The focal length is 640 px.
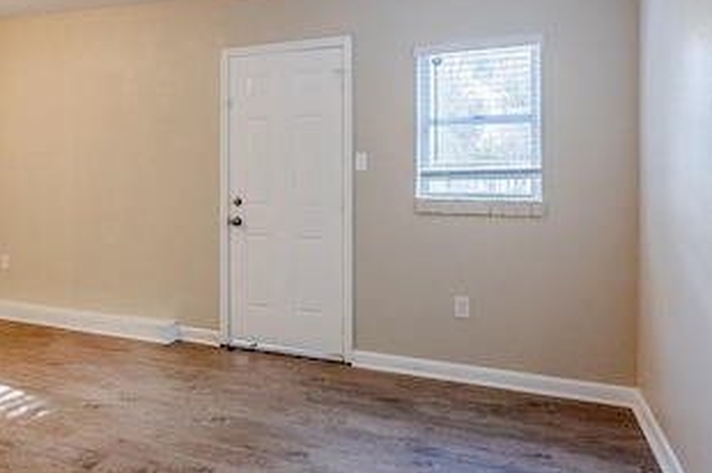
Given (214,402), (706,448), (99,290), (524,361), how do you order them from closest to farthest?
1. (706,448)
2. (214,402)
3. (524,361)
4. (99,290)

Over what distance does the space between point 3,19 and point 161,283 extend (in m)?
2.67

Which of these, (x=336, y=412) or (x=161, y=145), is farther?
(x=161, y=145)

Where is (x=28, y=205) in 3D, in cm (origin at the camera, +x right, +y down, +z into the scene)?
(-276, -25, 499)

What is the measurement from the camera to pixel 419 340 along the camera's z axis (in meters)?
4.28

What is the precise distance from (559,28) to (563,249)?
1.25 m

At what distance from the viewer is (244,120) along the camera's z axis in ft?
14.6

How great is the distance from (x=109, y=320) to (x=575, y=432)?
10.3ft

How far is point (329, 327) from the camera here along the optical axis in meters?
4.41

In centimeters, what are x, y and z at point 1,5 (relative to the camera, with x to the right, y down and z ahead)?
(-275, -180, 443)

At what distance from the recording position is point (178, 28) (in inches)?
177

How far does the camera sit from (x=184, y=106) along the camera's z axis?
4.56 m

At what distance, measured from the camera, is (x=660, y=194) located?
131 inches

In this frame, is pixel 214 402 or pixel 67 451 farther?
pixel 214 402

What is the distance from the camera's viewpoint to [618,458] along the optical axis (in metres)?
3.25

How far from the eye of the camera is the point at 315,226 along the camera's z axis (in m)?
4.38

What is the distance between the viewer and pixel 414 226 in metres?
4.22

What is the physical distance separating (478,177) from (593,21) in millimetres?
1054

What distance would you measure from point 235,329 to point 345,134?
1.59 m

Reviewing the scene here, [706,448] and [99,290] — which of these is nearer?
[706,448]

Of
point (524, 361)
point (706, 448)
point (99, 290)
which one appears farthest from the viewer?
point (99, 290)

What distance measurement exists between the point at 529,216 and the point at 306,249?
1.38 metres

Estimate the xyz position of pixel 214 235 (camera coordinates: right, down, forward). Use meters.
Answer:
(-1.04, -0.01, 4.60)
